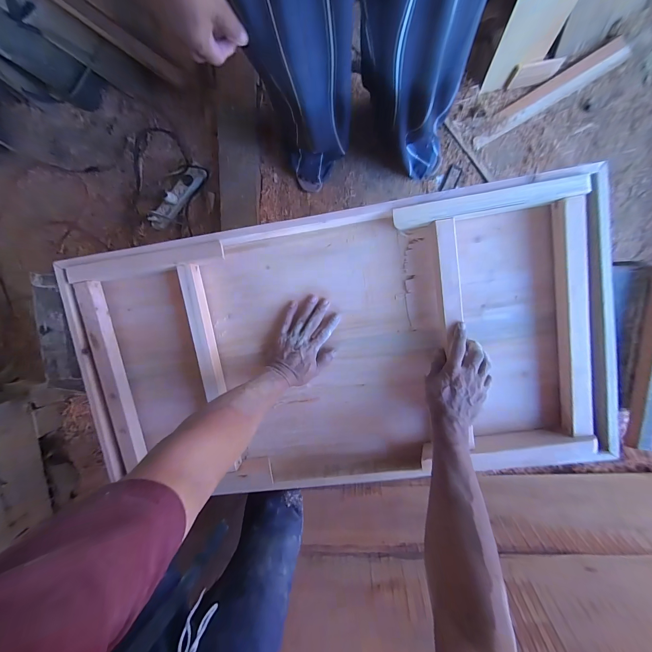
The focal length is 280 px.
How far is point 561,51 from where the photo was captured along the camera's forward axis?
31.86 inches

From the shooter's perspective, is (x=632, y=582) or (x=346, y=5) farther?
(x=632, y=582)

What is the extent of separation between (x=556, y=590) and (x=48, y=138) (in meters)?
2.00

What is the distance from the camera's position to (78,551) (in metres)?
0.15

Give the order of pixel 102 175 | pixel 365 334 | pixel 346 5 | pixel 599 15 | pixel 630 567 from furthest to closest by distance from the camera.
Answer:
1. pixel 102 175
2. pixel 599 15
3. pixel 630 567
4. pixel 365 334
5. pixel 346 5

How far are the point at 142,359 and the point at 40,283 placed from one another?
0.853ft

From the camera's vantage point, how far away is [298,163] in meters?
0.90

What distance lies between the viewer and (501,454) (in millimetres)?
564

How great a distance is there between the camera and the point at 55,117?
960 millimetres

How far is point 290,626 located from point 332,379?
57.0 centimetres

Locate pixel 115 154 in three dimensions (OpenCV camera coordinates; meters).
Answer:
(-0.742, -0.605, 0.982)

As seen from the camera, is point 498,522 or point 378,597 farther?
point 498,522

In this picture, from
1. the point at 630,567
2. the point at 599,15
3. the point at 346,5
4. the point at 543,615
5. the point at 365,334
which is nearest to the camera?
the point at 346,5

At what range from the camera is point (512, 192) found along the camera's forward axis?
435mm

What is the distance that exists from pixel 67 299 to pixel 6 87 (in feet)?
3.31

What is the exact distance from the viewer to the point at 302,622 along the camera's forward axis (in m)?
0.62

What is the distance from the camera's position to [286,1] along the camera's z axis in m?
0.32

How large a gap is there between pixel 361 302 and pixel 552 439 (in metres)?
0.43

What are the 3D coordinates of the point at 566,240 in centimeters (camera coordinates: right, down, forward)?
(38.4, -13.7, 44.3)

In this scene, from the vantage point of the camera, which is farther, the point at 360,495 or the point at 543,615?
the point at 360,495

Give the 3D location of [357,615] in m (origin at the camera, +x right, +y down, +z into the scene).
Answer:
(0.073, 0.663, 0.638)

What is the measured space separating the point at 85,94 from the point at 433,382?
1.42 metres

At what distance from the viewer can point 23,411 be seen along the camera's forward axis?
95.4 centimetres
